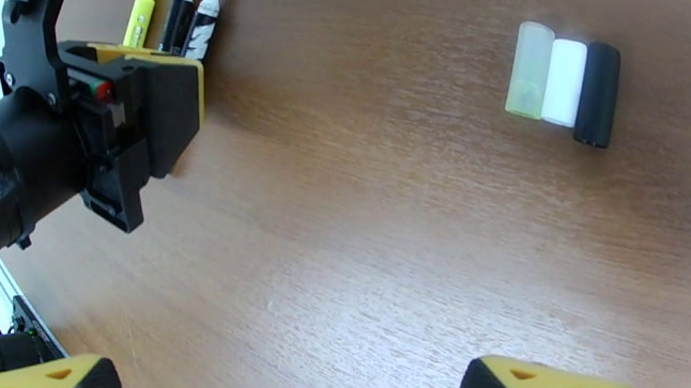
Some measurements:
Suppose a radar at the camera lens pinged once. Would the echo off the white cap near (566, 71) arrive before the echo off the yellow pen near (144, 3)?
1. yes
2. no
1
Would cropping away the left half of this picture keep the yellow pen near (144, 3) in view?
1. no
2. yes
1
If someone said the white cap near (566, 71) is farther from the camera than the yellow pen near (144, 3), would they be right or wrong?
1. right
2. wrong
2
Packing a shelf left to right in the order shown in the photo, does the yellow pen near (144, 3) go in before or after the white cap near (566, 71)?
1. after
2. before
2
